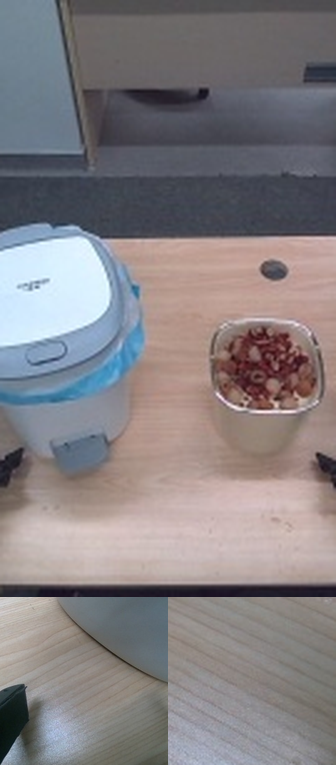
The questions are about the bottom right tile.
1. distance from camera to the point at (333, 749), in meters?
Roughly 0.11 meters from the viewpoint.
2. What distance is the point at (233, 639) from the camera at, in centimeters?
Roughly 12 centimeters.
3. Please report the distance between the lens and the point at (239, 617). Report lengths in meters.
0.13 meters.
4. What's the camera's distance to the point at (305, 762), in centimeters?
Somewhere near 11 centimeters.
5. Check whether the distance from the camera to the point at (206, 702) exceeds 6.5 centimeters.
yes
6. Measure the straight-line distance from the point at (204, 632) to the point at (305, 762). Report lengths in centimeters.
Best guess: 6 centimeters.
